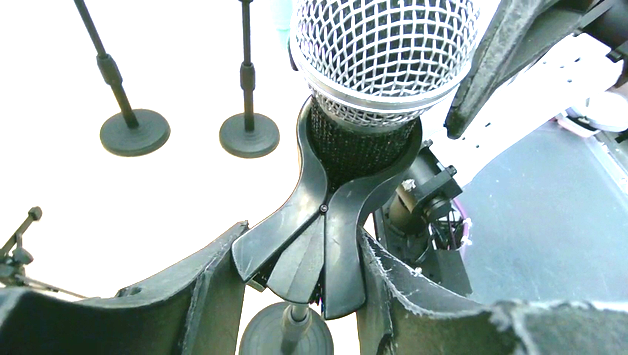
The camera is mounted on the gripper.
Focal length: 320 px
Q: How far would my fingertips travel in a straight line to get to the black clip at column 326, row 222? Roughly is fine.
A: 35 millimetres
